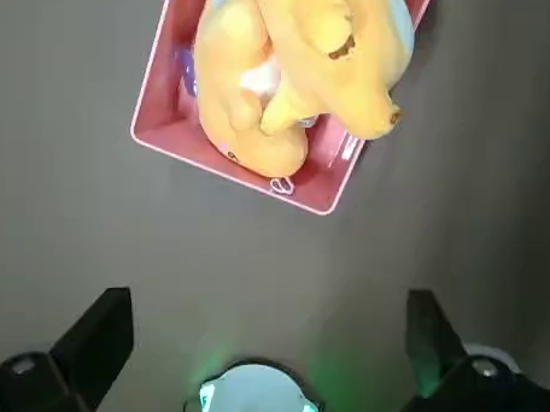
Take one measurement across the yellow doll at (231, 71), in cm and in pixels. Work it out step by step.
Actual size: about 19.4 cm
Endpoints: (205, 3), (271, 176)
Apparent size = sqrt((271 - 205)^2 + (176 - 3)^2) = 185 px
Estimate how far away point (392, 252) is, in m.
0.632
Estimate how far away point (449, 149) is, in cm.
58.0
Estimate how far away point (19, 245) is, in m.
0.691
